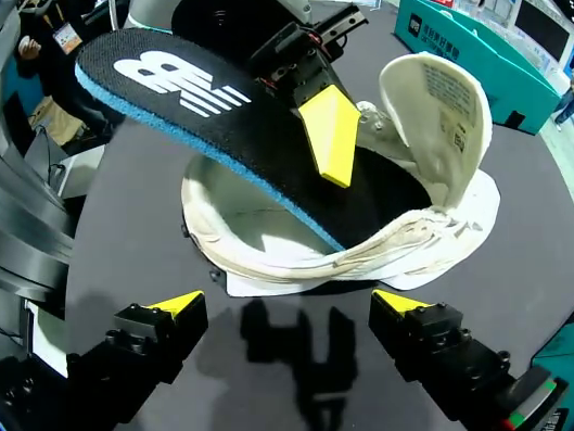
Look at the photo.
pixel 166,152 vs pixel 134,223 farther: pixel 166,152
pixel 432,317 distance from viewpoint: 6.4 cm
distance pixel 161,207 to pixel 134,223: 4.2 cm
depth to pixel 161,207: 23.5 cm
pixel 347,110 depth estimate: 9.4 cm
depth reading for pixel 395,47: 39.0 cm
dist pixel 432,317 to pixel 347,110: 9.2 cm
